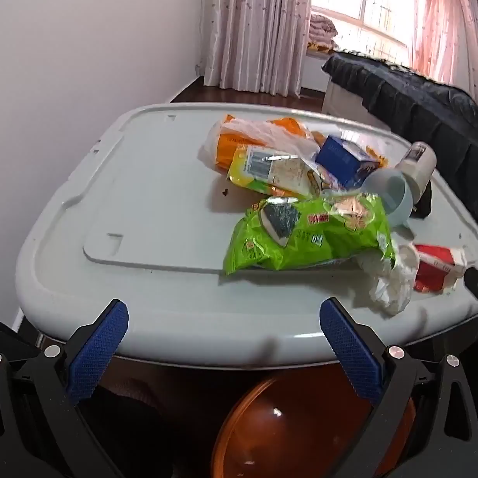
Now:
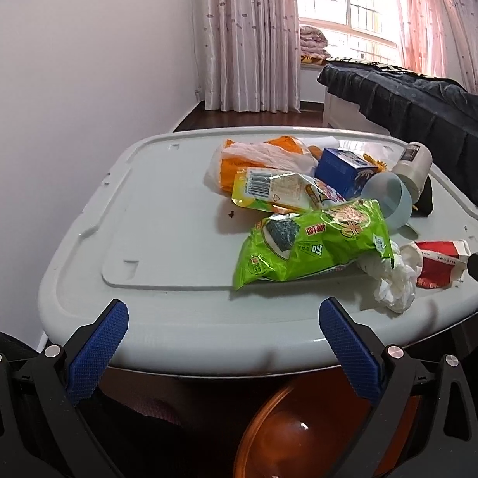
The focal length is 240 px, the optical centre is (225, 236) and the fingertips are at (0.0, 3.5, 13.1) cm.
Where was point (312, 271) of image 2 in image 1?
[309, 262]
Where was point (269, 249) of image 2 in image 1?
[266, 234]
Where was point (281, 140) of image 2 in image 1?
[284, 121]
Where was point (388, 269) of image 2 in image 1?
[387, 269]
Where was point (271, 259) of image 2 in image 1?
[267, 245]
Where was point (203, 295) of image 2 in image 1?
[190, 277]
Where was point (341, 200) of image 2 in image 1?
[342, 190]
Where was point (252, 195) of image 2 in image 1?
[251, 174]
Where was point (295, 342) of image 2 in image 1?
[289, 336]
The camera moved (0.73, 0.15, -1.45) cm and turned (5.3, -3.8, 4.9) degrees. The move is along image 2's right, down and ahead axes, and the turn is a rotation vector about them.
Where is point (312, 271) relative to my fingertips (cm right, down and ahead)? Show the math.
In image 1: (309, 262)
Lens distortion: small
Without the rotation = (309, 262) rotated by (-5.3, 3.8, -4.9) degrees = (332, 277)
Shift in x = 332 - 312 = 20 px
Pixels from centre = 332 - 225 = 107 px
Depth = (focal length * move right - pixels from centre * move ahead) / shift = (240 * 0.73 - 107 * (-1.45)) / 20 = (175.2 - (-155.15)) / 20 = 330.35 / 20 = 16.5 cm
Right of the camera: about 6.3 cm
Down from the camera: about 2.5 cm
From the fingertips = (right, down, depth) - fingertips = (6.3, 2.5, 16.5) - (0.0, 3.5, 13.1) = (6.3, -1.0, 3.4) cm
If I closed now, would that point be between the fingertips? no
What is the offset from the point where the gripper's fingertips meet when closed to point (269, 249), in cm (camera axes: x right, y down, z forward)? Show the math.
In image 1: (266, 234)
Lens distortion: small
Without the rotation = (266, 234) rotated by (-5.3, 3.8, -4.9) degrees = (283, 252)
Shift in x = 283 - 269 = 14 px
Pixels from centre = 283 - 225 = 58 px
Depth = (focal length * move right - pixels from centre * move ahead) / shift = (240 * 0.73 - 58 * (-1.45)) / 14 = (175.2 - (-84.1)) / 14 = 259.3 / 14 = 18.5 cm
Right of the camera = (x - centre x) * depth / focal length = (269 - 225) * 18.5 / 240 = 3.4 cm
Down from the camera = (y - centre y) * depth / focal length = (249 - 236) * 18.5 / 240 = 1.0 cm
From the fingertips = (right, down, depth) - fingertips = (3.4, 1.0, 18.5) - (0.0, 3.5, 13.1) = (3.4, -2.5, 5.4) cm
If I closed now, would that point be between the fingertips? no
